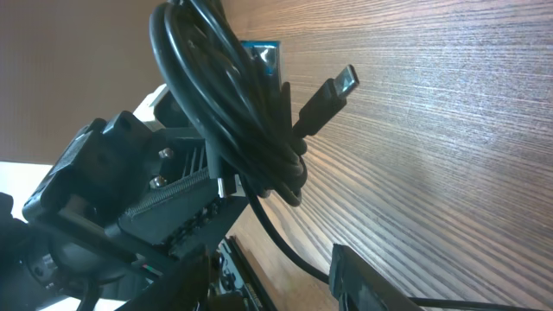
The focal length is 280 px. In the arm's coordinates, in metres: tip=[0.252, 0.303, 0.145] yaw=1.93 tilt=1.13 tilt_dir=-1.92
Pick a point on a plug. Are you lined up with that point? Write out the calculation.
Plug: at (327, 102)
Where the gripper would land, going straight down: (484, 237)
Offset right in the image ≈ 0.027 m (measured parallel to the ground, though from here the point appears left of the landing spot)
Offset up in the image ≈ 0.047 m
Image right, in the arm's axes = (cos(yaw), sin(yaw)) = (cos(1.93), sin(1.93)) = (-0.352, 0.936)
Image up, in the arm's axes = (-sin(yaw), cos(yaw)) = (-0.936, -0.352)
Move = offset right × image right + offset up × image up = 0.027 × (-0.352, 0.936) + 0.047 × (-0.936, -0.352) = (-0.053, 0.009) m
Goal = tip + move = (0.252, 0.303) + (-0.053, 0.009) = (0.199, 0.312) m
Distance to move = √((-0.053)² + 0.009²) = 0.054 m
Lined up (within 0.02 m)? 0.054 ≥ 0.02, so no
